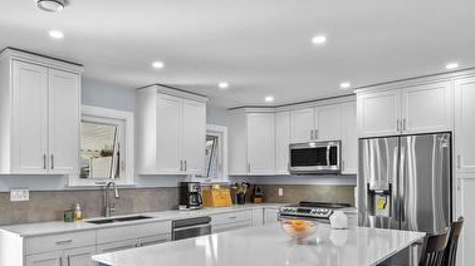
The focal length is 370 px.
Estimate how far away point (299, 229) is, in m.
2.512
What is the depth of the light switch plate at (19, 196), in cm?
349.2
